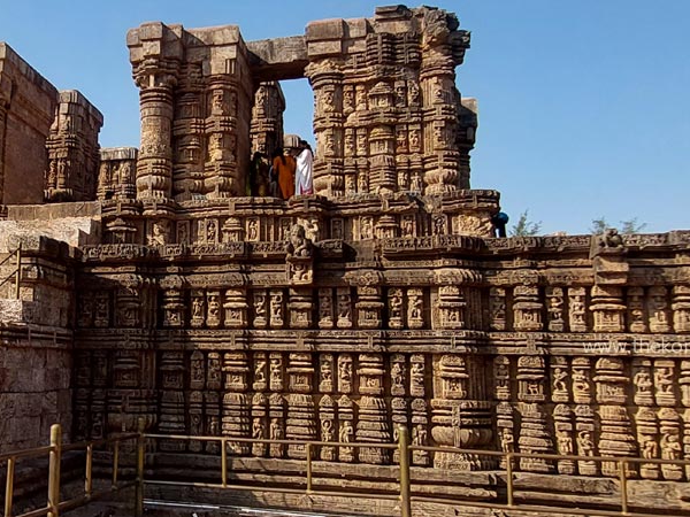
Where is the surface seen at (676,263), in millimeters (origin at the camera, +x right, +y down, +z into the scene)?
(3562, 54, 8425)

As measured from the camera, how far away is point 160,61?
11.6m

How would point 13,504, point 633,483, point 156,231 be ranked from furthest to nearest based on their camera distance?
1. point 156,231
2. point 633,483
3. point 13,504

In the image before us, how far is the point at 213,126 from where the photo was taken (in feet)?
37.7

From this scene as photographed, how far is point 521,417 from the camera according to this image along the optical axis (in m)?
8.47

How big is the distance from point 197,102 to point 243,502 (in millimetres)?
6380

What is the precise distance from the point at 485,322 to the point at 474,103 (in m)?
10.4

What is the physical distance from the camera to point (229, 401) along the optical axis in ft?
29.0

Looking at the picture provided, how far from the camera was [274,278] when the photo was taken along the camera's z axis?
8.92 metres

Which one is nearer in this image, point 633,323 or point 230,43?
point 633,323

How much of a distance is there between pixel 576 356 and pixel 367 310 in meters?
2.34

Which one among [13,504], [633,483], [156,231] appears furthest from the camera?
[156,231]

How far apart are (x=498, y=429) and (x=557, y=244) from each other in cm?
217

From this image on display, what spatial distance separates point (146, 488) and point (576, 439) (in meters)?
4.78

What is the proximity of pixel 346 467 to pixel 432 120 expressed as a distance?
517cm

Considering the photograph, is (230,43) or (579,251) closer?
(579,251)

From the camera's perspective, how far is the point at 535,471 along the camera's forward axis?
8318 millimetres

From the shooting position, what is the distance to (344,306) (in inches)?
348

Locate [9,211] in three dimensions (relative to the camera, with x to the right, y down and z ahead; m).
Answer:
(-5.15, -0.72, 11.06)

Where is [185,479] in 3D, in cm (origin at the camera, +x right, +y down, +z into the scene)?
(-186, 256, 852)

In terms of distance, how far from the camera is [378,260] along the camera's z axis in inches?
349

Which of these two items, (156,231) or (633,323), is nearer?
(633,323)

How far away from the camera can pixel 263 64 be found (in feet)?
40.3
